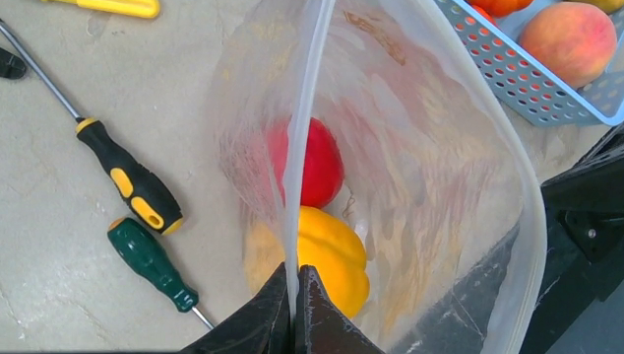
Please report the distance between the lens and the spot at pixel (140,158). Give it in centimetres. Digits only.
33.9
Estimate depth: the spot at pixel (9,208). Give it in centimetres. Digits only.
31.5
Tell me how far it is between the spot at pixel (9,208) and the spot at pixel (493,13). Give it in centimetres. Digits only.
43.4
